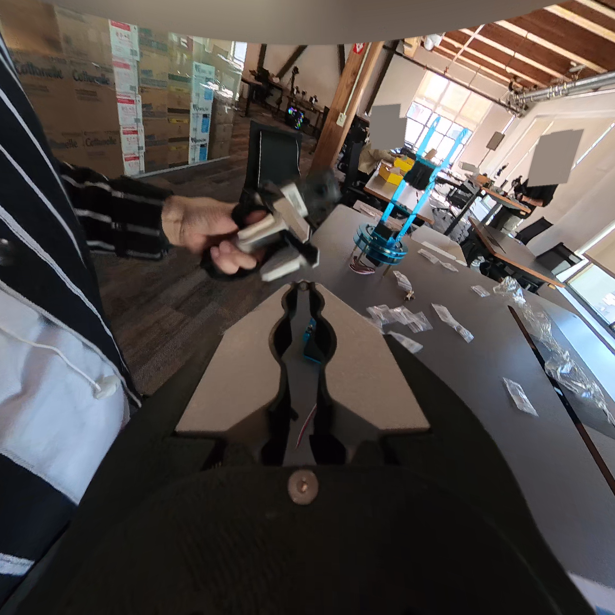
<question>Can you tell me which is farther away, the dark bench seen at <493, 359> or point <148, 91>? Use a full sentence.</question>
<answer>Of the dark bench seen at <493, 359> and point <148, 91>, the more remote from the camera is point <148, 91>.</answer>
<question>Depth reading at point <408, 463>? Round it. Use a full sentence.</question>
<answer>In this image, the depth of point <408, 463> is roughly 6 cm.</answer>
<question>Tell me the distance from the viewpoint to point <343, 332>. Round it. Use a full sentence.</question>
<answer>Point <343, 332> has a depth from the camera of 10 cm.</answer>
